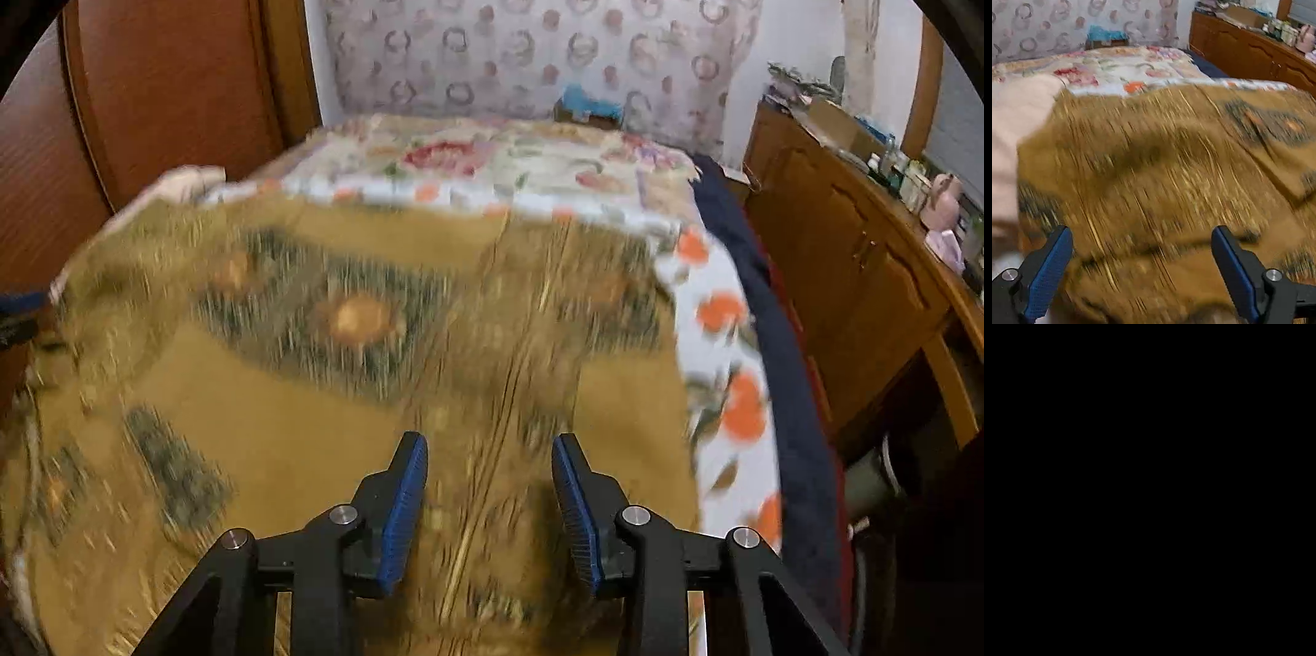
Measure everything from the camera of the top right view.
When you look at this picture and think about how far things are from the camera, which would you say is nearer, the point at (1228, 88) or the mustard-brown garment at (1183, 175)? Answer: The mustard-brown garment at (1183, 175), by the look of it.
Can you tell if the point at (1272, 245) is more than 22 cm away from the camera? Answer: No
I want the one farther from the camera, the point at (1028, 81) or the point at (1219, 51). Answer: Probably the point at (1219, 51).
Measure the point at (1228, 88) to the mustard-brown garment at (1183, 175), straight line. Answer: Somewhere around 20.3 cm.
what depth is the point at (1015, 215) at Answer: Looks like 13.6 cm.
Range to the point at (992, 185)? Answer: Looks like 13.9 cm.
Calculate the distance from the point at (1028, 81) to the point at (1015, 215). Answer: My estimate is 18.6 cm.
